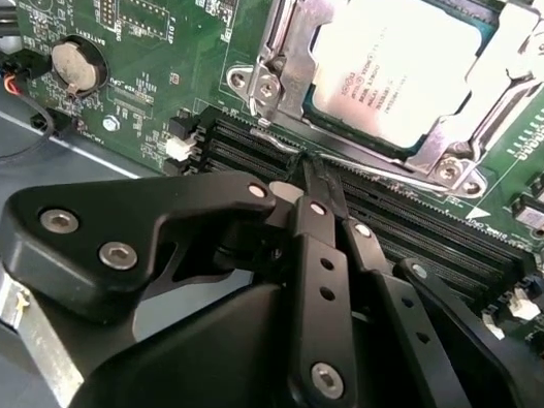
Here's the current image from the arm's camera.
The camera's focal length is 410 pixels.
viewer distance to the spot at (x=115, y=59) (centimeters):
16.6
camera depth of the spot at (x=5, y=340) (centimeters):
8.0
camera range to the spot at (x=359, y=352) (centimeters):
8.4
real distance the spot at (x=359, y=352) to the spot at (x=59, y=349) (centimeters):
5.6
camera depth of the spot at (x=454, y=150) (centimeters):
13.6
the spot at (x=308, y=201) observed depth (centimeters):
12.2
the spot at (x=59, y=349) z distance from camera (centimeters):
6.7
